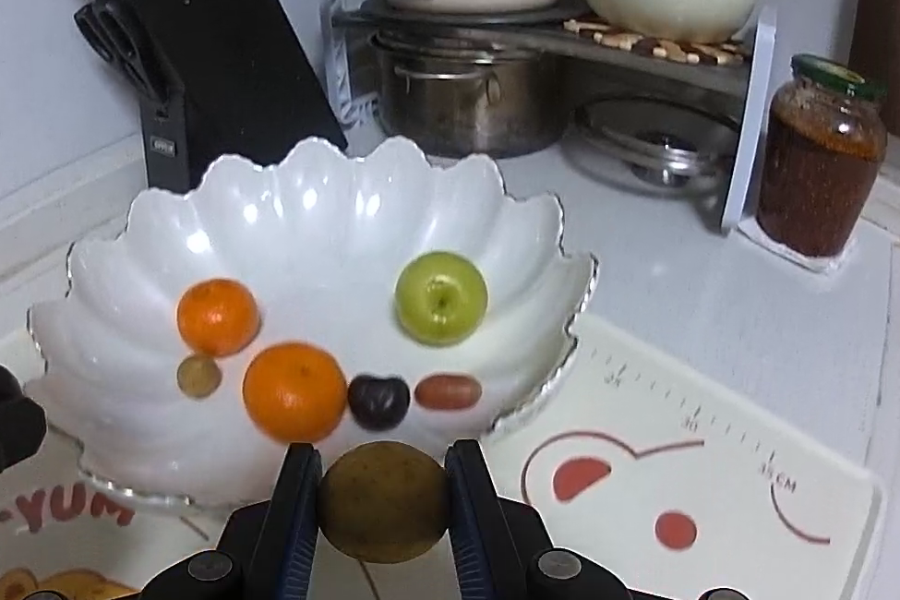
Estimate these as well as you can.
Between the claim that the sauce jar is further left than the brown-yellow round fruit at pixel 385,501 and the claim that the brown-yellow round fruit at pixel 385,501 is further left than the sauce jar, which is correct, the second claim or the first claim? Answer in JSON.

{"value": "the second claim"}

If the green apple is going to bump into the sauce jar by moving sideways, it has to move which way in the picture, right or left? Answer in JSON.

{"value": "right"}

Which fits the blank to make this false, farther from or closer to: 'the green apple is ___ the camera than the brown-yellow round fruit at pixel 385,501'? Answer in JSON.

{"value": "closer to"}

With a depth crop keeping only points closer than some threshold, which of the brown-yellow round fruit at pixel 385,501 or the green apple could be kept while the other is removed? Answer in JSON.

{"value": "the brown-yellow round fruit"}

